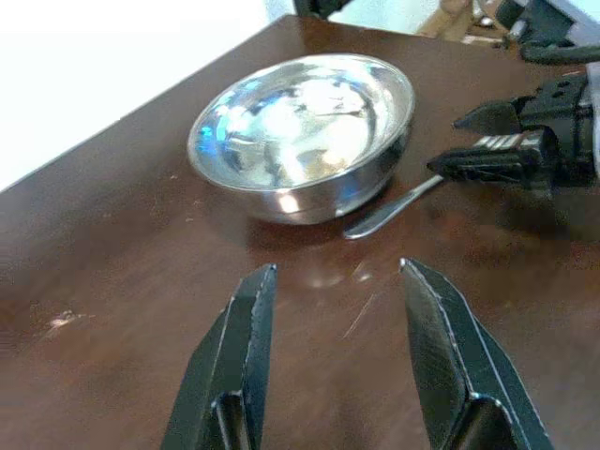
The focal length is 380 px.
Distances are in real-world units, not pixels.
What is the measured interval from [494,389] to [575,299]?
181mm

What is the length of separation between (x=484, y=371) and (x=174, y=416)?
0.178ft

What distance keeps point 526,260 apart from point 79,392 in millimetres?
289

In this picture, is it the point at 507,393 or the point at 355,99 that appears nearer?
the point at 507,393

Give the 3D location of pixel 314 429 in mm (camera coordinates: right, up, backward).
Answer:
(5, -105, -191)

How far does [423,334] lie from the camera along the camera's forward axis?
0.09m

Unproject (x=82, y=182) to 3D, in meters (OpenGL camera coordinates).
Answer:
(-0.254, 0.046, -0.431)

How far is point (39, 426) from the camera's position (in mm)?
230

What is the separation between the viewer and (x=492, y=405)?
2.49 inches

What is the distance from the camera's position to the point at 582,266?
213 mm

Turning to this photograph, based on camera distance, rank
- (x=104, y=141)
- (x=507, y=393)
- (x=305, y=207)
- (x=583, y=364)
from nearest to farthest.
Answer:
(x=507, y=393)
(x=583, y=364)
(x=305, y=207)
(x=104, y=141)

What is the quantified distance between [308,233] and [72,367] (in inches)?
7.29

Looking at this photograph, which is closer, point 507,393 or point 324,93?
point 507,393

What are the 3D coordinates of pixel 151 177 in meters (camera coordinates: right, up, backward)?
(-0.162, 0.048, -0.401)

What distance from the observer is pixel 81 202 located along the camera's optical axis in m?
0.40

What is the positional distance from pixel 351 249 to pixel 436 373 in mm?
185

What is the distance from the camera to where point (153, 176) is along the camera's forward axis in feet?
1.31

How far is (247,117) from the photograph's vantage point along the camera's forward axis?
0.32 m

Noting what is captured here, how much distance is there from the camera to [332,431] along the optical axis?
0.619 feet

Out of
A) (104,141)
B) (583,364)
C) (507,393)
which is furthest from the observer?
(104,141)

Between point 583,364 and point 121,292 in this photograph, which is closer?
point 583,364

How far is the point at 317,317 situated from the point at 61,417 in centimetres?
16.9

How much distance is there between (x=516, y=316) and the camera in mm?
206
